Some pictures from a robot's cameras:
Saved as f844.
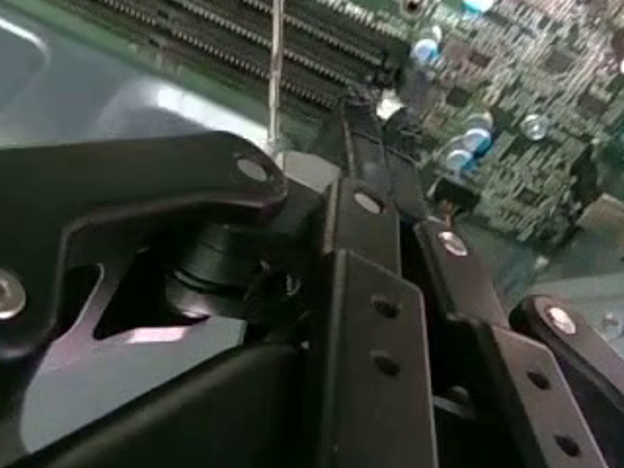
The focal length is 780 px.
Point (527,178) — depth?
24.1 centimeters

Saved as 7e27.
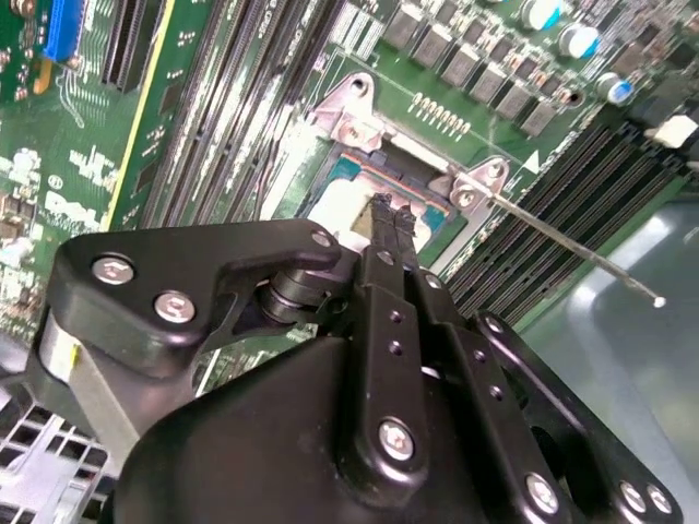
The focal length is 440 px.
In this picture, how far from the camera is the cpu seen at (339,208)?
15.6 centimeters

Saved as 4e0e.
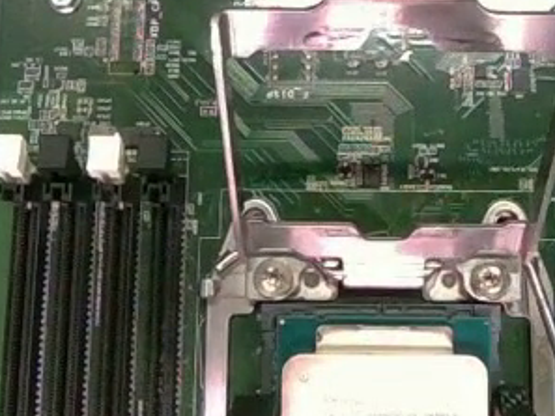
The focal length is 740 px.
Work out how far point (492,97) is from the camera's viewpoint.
16.5 centimeters

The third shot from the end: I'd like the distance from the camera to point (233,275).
11.0 centimeters

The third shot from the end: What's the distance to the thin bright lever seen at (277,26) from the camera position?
21.2 centimeters

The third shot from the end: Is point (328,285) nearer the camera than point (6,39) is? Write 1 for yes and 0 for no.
1

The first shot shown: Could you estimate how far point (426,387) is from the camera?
8.2 centimeters

